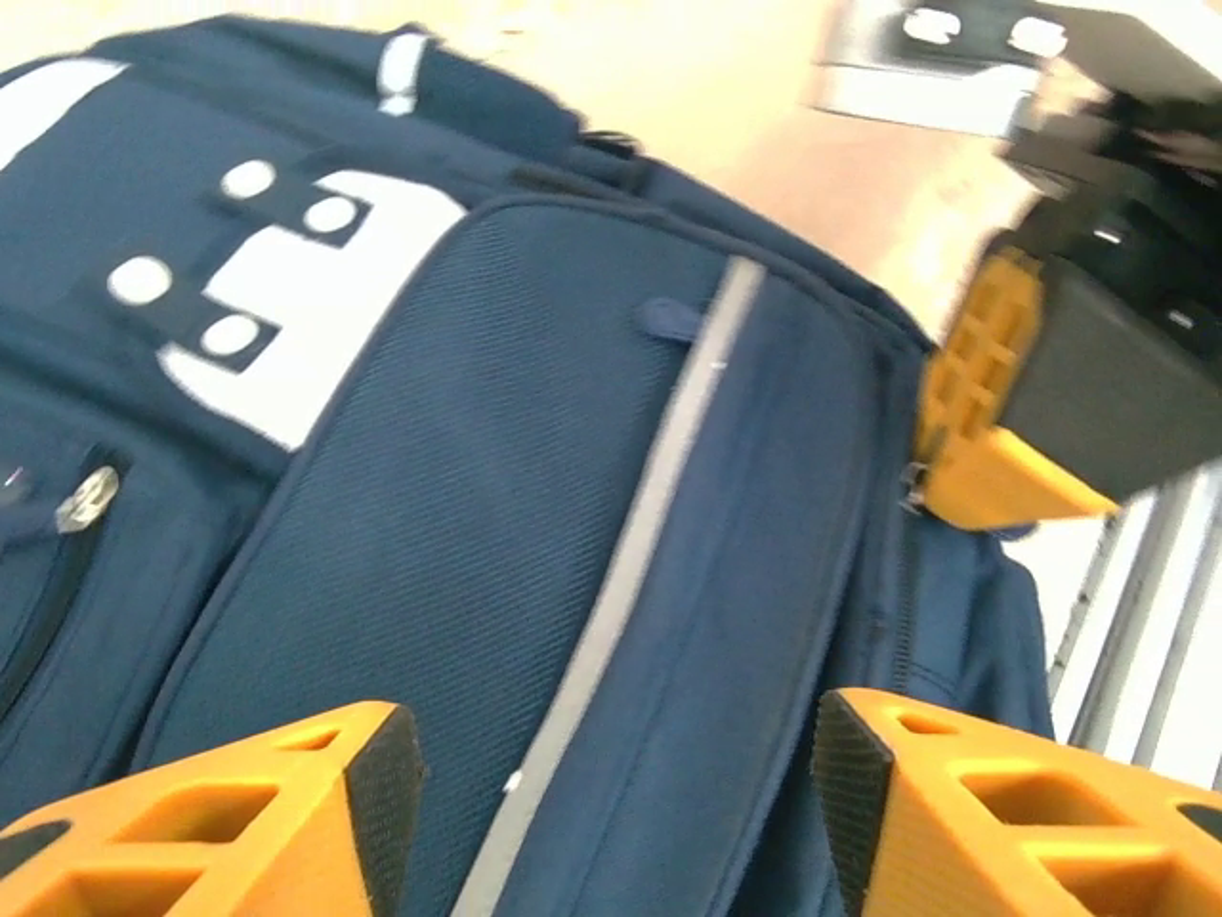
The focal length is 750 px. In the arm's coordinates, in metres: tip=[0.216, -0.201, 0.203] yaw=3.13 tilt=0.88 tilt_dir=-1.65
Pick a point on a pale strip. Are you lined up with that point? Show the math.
Pale strip: pixel (659, 478)
Where the gripper would land if lowered vertically: (589, 764)
Gap right in the picture ≈ 0.019 m
Gap up in the picture ≈ 0.075 m
Picture right, in the arm's axes = (cos(yaw), sin(yaw)) = (cos(3.13), sin(3.13)) = (-1.000, 0.012)
Picture up, in the arm's axes = (-sin(yaw), cos(yaw)) = (-0.012, -1.000)
Move = gap right * picture right + gap up * picture up = 0.019 * (-1.000, 0.012) + 0.075 * (-0.012, -1.000) = (-0.020, -0.075) m
Target = tip + move = (0.216, -0.201) + (-0.020, -0.075) = (0.196, -0.276) m
Distance to move = sqrt((-0.020)^2 + (-0.075)^2) = 0.078 m
Lined up (within 0.02 m)? 0.078 >= 0.02, so no
